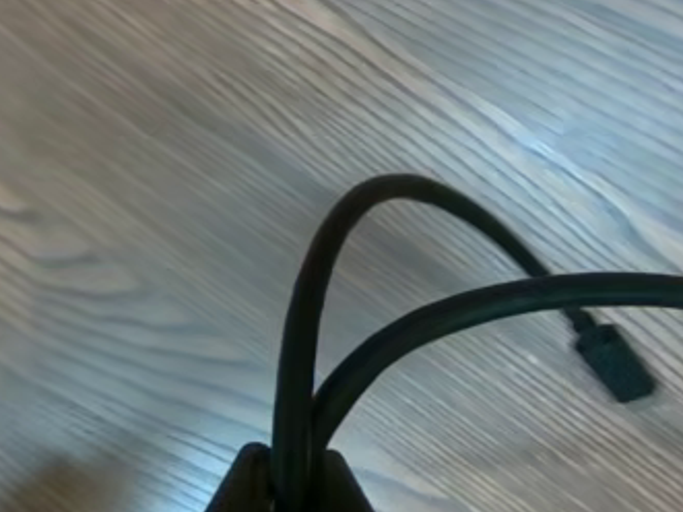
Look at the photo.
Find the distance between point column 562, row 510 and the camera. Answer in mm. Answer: 329 millimetres from the camera.
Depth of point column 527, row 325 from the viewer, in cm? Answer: Looks like 31.8 centimetres.
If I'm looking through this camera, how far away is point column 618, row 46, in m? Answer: 0.300 metres.
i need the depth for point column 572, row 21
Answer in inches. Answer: Looks like 11.8 inches.
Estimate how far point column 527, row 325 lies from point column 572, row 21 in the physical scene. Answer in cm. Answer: They're about 13.8 centimetres apart.
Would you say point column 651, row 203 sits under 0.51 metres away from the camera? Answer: yes
